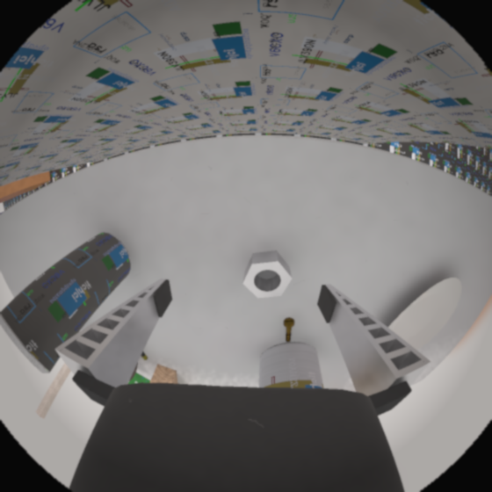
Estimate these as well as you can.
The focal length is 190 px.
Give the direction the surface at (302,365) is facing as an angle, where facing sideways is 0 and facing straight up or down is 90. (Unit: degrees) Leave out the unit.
0
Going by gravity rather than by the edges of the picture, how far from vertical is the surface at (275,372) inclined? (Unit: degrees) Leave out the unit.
0
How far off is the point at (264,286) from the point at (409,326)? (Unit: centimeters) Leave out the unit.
23.5
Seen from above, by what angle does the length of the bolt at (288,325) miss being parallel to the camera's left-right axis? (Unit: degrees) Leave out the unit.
83
